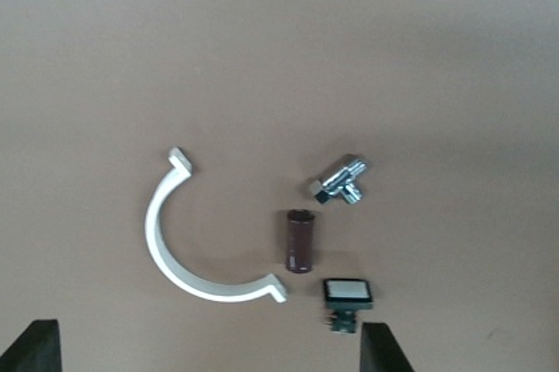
Input: Suppose the metal fitting @ (338, 184) is moved to where the white curved tube @ (213, 291) now sits. Which way does it go in the image, right or left?
Output: left
Input: To swap the white curved tube @ (213, 291) and the metal fitting @ (338, 184), which way should someone at the camera slide the metal fitting @ (338, 184), left or right?
Output: left
Input: Sorting the metal fitting @ (338, 184) and the white curved tube @ (213, 291) by pixel row counted from the top, largest first, which ends up first in the list: the metal fitting @ (338, 184) or the white curved tube @ (213, 291)?
Output: the white curved tube
Input: Suppose you tipped the photo onto its side so its top edge faced right. Which of the metal fitting @ (338, 184) or the white curved tube @ (213, 291) would sit nearer the left edge?
Output: the white curved tube
